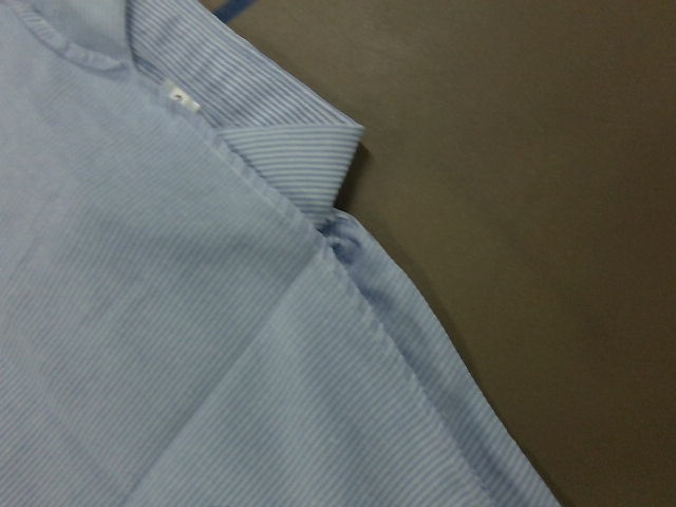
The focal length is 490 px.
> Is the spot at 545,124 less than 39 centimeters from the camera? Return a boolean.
True
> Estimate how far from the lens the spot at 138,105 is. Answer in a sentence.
The spot at 138,105 sits about 21.8 centimeters away.
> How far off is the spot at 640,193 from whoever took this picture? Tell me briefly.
Close to 18.4 centimeters.
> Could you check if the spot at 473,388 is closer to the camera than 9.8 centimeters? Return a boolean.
False
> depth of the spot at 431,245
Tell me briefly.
Maybe 19.7 centimeters.
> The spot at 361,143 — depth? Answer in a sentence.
It's roughly 21.0 centimeters from the lens.
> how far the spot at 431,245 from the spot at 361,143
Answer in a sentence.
That's roughly 5.4 centimeters.
